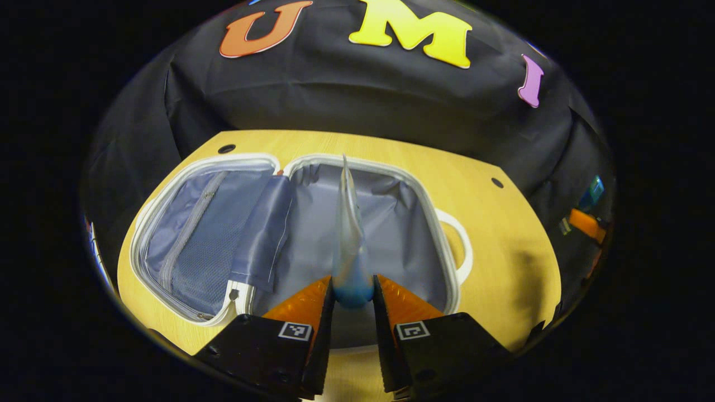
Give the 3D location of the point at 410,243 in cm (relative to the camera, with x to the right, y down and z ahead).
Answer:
(7.7, 6.3, 23.9)

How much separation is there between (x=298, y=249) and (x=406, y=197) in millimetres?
190

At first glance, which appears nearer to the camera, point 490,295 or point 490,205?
point 490,295

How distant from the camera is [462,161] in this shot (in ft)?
1.752

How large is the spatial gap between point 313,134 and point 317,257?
430mm

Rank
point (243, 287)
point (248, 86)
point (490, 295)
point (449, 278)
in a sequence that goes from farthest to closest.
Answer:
point (248, 86) → point (490, 295) → point (449, 278) → point (243, 287)

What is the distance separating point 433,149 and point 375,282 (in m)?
0.571

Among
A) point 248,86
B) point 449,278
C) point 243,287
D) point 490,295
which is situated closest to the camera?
point 243,287

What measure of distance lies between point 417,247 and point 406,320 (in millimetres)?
159

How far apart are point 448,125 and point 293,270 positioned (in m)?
0.608

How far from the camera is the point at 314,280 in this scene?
0.189 m

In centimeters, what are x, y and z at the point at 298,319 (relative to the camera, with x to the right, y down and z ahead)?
(-3.2, 7.1, 7.5)

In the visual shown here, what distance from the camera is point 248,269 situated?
126 millimetres

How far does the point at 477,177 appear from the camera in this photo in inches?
18.68

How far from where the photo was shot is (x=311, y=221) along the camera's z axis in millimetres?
251

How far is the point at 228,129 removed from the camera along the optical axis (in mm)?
466

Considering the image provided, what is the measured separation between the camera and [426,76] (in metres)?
0.348

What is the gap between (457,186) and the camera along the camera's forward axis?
413mm

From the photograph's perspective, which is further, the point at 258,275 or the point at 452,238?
the point at 452,238

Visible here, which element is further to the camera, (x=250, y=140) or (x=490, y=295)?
(x=250, y=140)

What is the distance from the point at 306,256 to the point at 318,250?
19 millimetres

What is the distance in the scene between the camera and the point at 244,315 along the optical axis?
0.061 meters

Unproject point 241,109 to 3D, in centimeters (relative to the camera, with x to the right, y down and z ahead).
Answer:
(-37.2, -34.9, 41.3)
